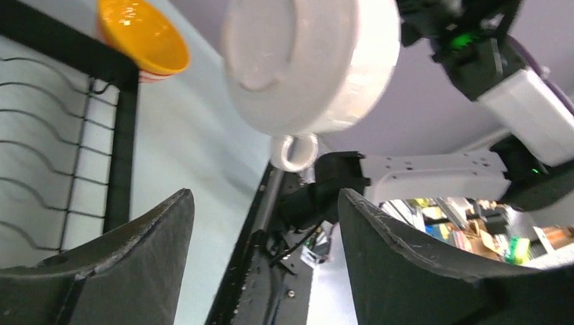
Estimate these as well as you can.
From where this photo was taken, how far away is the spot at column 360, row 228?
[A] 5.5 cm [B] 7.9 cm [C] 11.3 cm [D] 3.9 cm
[C]
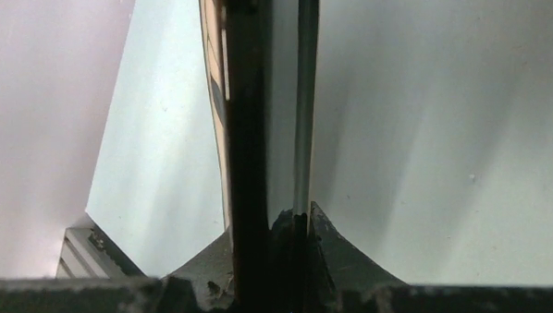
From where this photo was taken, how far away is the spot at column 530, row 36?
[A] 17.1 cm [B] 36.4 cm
[A]
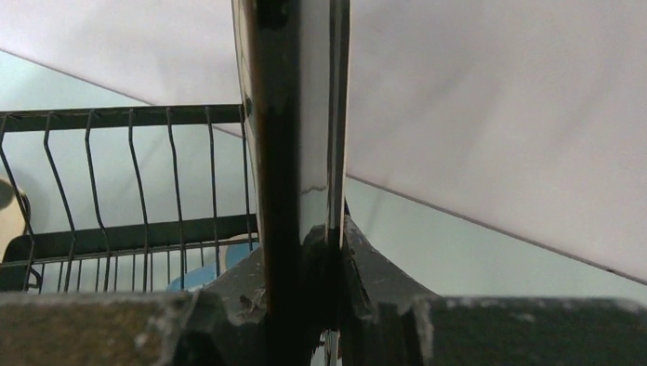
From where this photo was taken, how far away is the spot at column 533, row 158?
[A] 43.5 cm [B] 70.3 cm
[A]
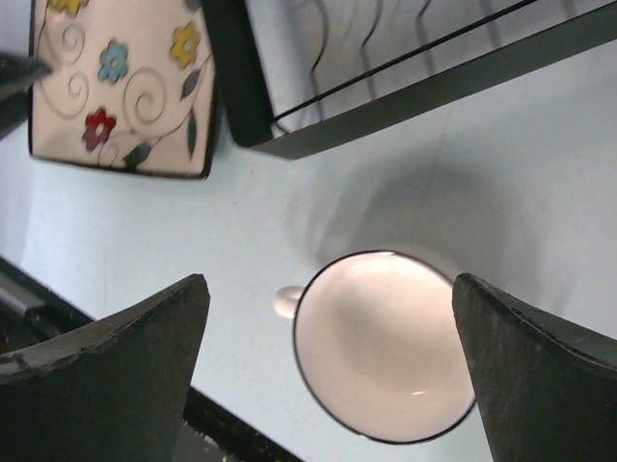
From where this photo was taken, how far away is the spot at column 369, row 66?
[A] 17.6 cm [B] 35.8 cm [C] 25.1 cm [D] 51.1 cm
[C]
